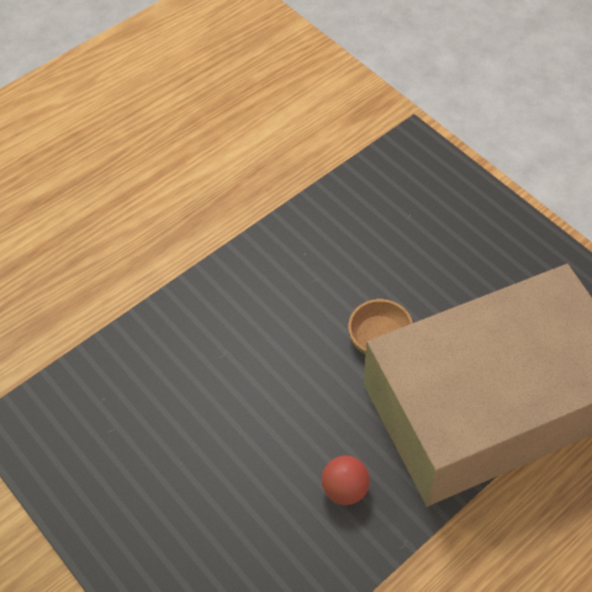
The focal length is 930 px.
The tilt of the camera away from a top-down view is 33°.
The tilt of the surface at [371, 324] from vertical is 89°.
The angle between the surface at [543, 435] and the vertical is 0°.
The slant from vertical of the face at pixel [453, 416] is 90°.
